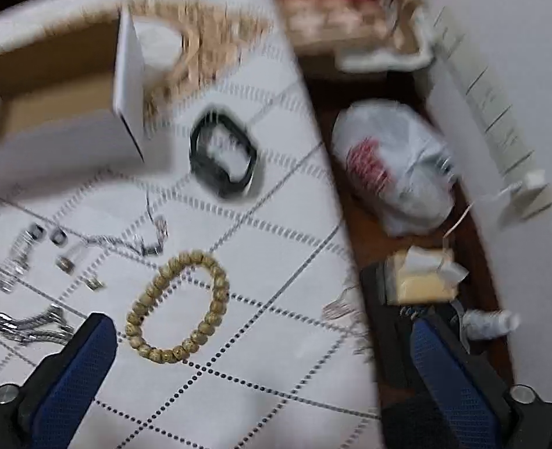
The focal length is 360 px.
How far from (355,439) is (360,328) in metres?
0.087

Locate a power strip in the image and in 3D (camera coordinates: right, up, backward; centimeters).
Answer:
[487,105], at (40.1, 22.0, -56.4)

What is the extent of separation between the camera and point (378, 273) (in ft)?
2.280

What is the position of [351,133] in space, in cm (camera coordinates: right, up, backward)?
(15.3, 18.2, -69.5)

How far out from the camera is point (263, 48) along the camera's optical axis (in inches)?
12.98

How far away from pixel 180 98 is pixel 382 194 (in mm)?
431

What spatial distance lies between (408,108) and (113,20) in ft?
2.357

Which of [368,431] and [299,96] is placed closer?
[368,431]

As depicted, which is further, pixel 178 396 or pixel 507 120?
pixel 507 120

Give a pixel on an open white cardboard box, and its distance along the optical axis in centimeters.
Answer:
[45,152], 23.3 centimeters

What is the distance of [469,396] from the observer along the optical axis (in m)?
0.073

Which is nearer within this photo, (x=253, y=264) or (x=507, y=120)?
(x=253, y=264)

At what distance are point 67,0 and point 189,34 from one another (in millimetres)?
212

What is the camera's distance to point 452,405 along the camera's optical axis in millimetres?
81

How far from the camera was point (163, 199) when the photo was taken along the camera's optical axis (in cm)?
27.4

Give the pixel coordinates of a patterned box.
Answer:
[332, 20]

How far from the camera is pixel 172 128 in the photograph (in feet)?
0.966

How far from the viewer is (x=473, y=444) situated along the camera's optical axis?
67mm

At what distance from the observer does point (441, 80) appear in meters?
0.685

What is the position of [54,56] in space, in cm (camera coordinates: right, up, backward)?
(-21.2, 16.0, -26.9)

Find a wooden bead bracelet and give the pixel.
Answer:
[179, 306]

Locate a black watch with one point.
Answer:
(224, 155)

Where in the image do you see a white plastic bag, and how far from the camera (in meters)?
[400,163], 0.601 meters
